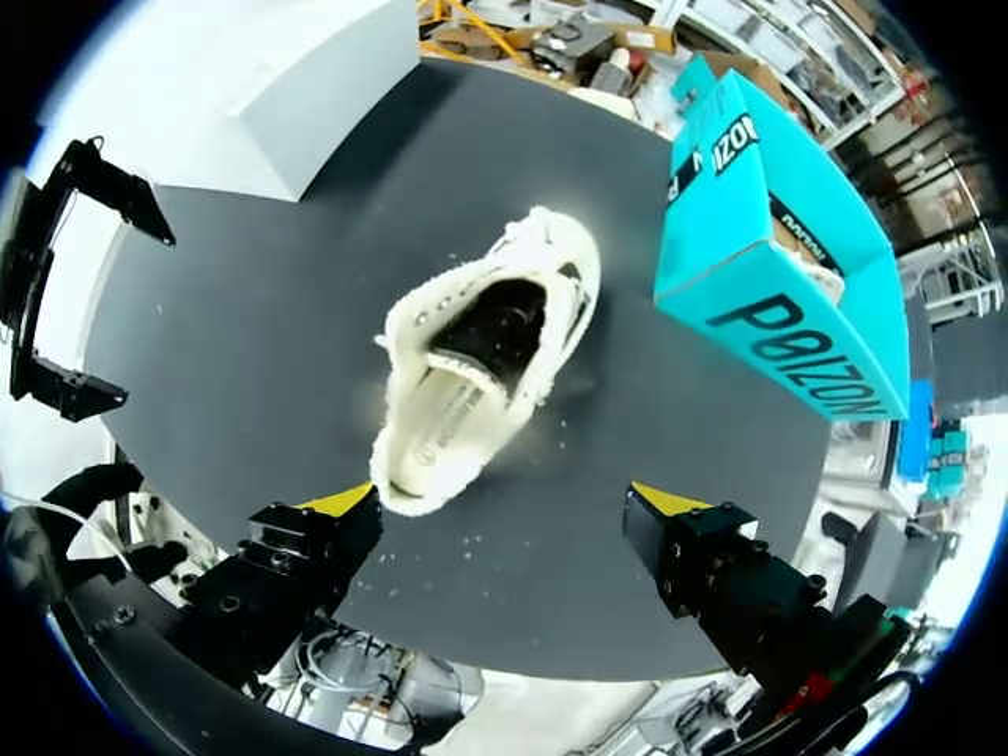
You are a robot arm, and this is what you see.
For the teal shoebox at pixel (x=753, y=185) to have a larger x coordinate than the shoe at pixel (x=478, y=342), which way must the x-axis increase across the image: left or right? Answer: right
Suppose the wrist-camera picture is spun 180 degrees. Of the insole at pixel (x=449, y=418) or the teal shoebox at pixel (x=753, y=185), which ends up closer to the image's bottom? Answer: the teal shoebox
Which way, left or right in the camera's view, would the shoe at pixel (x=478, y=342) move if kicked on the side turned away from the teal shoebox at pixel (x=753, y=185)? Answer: right
